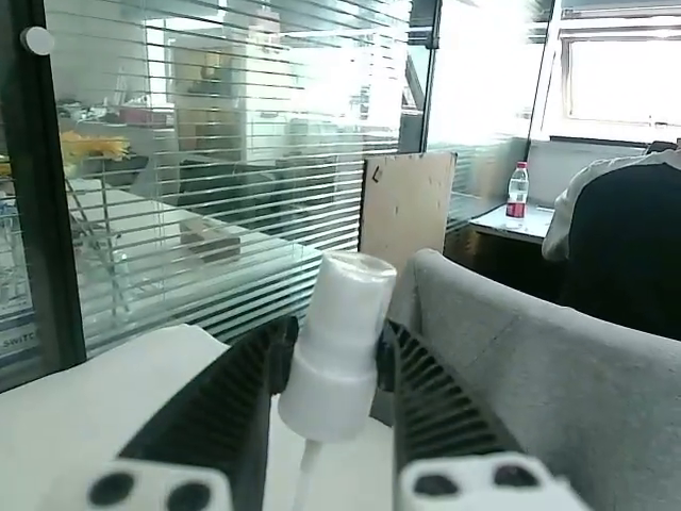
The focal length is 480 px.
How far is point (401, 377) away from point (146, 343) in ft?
2.460

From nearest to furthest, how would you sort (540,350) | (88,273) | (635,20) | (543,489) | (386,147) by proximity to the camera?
(543,489) → (540,350) → (88,273) → (386,147) → (635,20)

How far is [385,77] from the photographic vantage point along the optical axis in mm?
1192

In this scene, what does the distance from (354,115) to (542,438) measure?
0.829 meters

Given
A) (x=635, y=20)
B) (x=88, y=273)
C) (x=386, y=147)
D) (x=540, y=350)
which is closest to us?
(x=540, y=350)

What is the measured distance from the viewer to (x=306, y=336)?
130 mm

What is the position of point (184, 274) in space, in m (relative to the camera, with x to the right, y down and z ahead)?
(-0.294, 0.032, 0.848)

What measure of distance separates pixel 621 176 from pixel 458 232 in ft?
2.415

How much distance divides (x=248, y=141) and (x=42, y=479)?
614mm

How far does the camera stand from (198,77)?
0.779 meters

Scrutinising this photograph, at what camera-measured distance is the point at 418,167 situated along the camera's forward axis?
1215 millimetres

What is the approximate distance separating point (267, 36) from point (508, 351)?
0.693 meters

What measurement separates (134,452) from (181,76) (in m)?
0.779

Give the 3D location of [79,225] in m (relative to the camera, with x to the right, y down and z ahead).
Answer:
(-0.383, -0.043, 0.678)

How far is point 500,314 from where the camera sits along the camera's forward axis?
0.532 metres

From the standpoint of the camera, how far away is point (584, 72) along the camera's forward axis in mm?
1869

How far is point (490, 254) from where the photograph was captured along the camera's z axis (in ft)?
5.764

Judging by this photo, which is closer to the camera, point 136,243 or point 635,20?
point 136,243

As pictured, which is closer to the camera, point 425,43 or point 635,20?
point 425,43

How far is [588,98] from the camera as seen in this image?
74.31 inches

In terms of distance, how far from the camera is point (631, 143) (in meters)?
1.788

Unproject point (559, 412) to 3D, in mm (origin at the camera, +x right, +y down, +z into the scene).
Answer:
(217, 164, 503)
